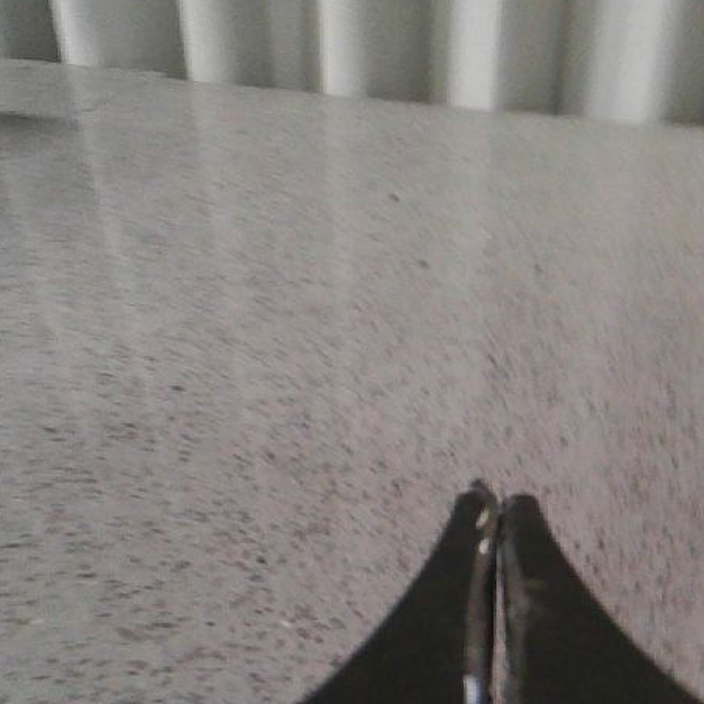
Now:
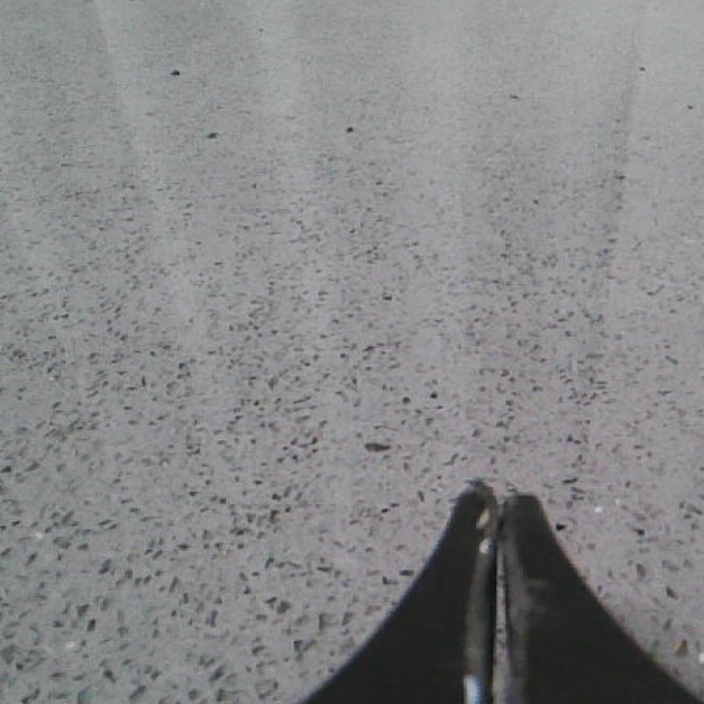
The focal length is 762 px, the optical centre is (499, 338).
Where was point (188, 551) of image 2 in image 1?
hidden
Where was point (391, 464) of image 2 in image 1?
hidden
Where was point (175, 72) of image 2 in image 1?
[395, 196]
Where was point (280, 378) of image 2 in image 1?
hidden
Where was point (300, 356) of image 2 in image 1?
hidden
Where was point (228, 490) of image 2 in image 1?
hidden
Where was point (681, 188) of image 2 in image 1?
out of view
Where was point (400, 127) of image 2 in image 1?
[579, 266]
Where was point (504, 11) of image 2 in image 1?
[683, 155]
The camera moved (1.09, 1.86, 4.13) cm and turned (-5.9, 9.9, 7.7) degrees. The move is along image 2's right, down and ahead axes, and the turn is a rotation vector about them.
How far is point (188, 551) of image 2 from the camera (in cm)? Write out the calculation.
Same point in image 1: hidden, so can't triangulate
Depth by eye ≈ 16.4 cm
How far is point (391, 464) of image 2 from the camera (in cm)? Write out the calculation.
Same point in image 1: hidden, so can't triangulate
Depth by eye ≈ 18.7 cm
